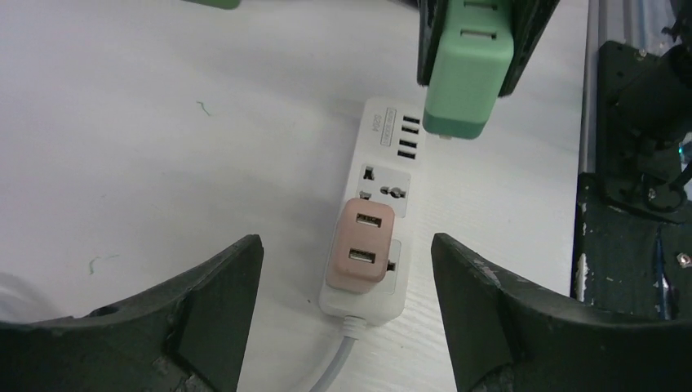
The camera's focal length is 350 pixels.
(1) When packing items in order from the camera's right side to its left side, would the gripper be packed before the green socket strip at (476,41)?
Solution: No.
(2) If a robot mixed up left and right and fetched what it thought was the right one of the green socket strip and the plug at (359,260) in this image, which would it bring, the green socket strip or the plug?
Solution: The plug.
